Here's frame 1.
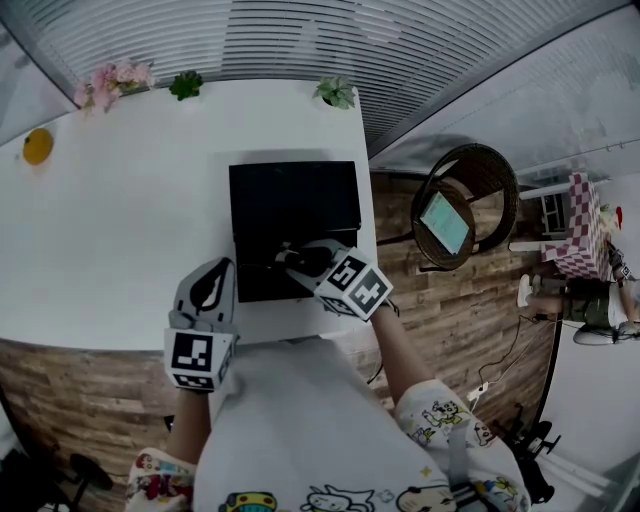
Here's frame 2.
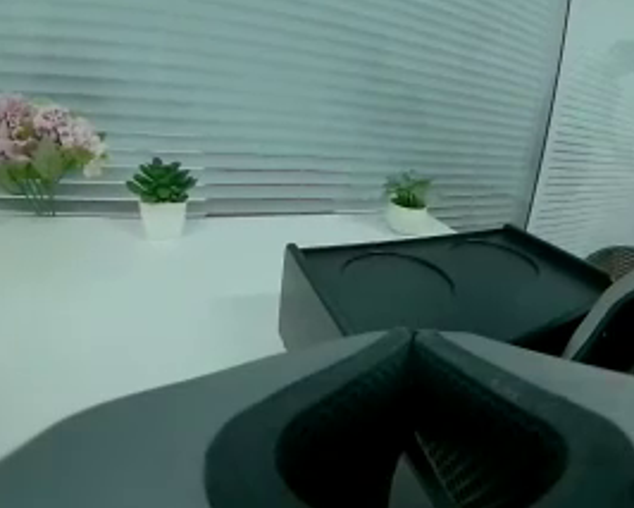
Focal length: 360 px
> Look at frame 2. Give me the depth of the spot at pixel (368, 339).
110 mm.
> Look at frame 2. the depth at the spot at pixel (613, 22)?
557 mm.
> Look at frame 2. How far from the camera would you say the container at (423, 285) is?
257 mm.
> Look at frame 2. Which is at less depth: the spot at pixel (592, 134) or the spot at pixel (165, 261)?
The spot at pixel (165, 261).
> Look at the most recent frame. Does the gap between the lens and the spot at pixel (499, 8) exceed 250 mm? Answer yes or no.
Yes.
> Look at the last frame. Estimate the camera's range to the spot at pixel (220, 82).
429 mm.
